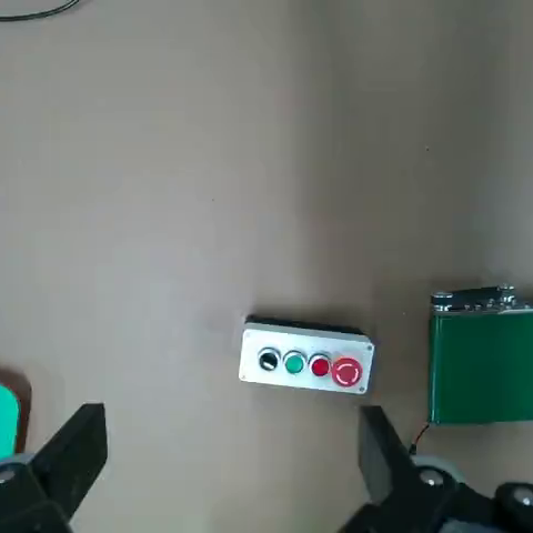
[request] If the red mushroom stop button located at (347, 369) swapped spots with whatever lies at the centre of the frame, would the red mushroom stop button located at (347, 369) head left or right?
[reply] left
[request] After a vertical cut through the gripper's center, which piece, left or right, should I keep to get rid of the red mushroom stop button located at (347, 369)?
[reply] left
